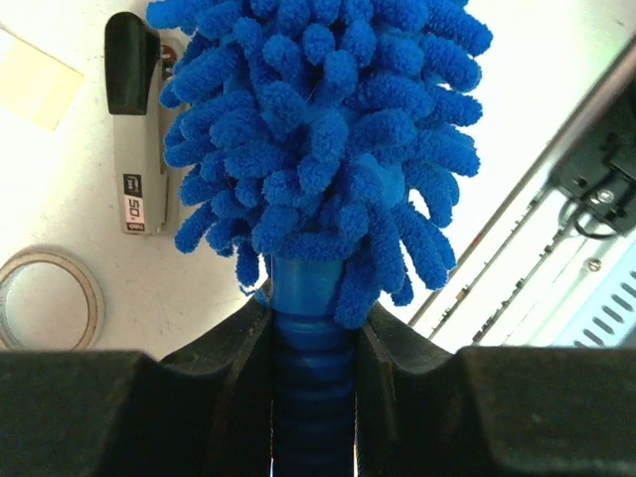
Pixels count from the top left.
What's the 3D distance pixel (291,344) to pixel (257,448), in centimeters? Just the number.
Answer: 3.2
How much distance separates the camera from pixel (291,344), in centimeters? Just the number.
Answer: 11.0
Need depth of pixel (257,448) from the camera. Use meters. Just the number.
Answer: 0.082
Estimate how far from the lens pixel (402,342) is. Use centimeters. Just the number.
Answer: 8.6
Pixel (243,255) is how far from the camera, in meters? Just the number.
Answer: 0.121
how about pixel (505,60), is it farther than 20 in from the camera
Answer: no
